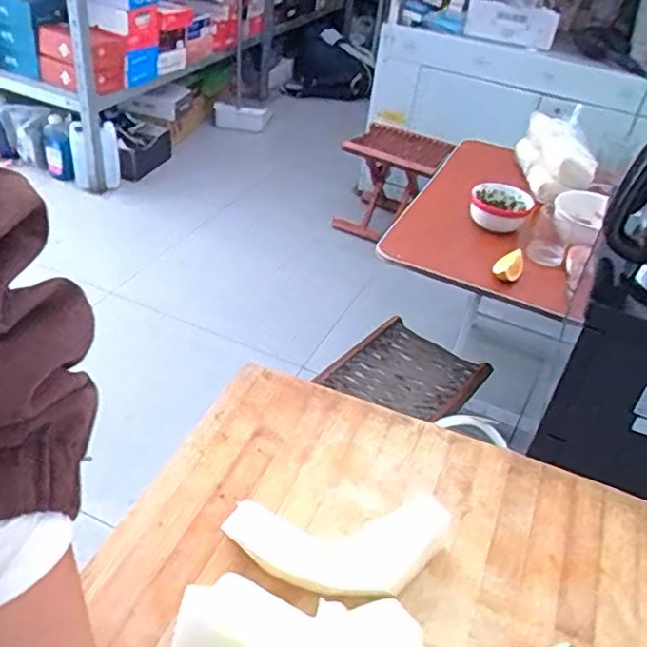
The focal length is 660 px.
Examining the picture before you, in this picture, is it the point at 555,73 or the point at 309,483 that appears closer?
the point at 309,483

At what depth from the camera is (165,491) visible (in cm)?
41.9

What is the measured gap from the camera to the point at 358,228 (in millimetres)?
1986

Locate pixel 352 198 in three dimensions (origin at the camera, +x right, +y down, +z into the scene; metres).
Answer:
(0.096, -0.415, 2.187)

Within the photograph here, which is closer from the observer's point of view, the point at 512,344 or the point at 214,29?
the point at 512,344

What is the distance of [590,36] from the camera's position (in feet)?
6.21

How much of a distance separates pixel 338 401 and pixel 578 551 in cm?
18.9

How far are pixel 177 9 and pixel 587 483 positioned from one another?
207.7 centimetres

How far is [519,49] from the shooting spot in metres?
1.92

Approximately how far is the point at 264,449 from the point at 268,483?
2.9cm

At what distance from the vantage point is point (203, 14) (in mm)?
2110

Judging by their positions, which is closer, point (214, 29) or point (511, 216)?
point (511, 216)

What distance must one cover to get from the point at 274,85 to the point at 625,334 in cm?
230.7

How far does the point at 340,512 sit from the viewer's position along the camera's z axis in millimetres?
416

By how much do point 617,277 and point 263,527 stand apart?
562 millimetres

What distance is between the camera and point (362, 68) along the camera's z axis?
2.62m

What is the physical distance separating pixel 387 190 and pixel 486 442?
1676 mm

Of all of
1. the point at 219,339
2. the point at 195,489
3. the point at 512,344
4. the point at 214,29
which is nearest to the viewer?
the point at 195,489

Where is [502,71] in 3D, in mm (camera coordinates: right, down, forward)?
(503, -706, 1847)

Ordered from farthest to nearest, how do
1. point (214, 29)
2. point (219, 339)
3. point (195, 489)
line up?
1. point (214, 29)
2. point (219, 339)
3. point (195, 489)

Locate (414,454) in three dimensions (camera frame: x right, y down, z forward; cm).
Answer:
(6.3, 9.1, 45.7)

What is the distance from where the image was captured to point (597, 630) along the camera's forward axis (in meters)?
0.37

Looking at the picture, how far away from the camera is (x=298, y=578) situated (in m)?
0.36
